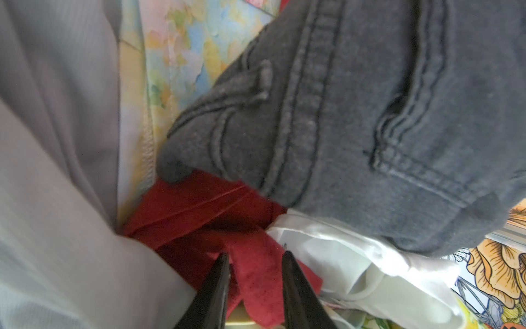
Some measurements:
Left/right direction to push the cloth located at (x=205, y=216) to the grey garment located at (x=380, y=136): right.
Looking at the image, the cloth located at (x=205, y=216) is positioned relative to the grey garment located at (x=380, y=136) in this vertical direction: down.
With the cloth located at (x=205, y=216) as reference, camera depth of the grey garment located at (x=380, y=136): closer.
